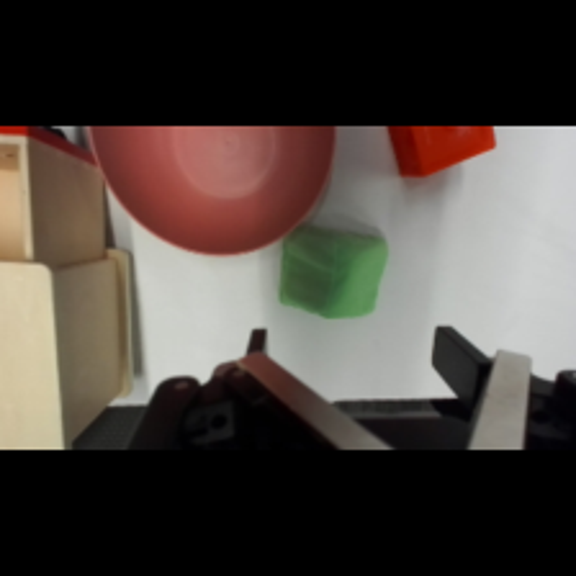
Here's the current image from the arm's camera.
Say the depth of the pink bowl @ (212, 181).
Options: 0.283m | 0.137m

0.283m

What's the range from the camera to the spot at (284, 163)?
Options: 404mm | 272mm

272mm

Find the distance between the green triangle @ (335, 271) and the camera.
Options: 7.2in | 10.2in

10.2in

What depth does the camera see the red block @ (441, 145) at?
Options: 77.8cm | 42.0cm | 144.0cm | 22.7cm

22.7cm

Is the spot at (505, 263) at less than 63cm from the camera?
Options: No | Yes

Yes

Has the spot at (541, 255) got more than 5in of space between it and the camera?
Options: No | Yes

Yes

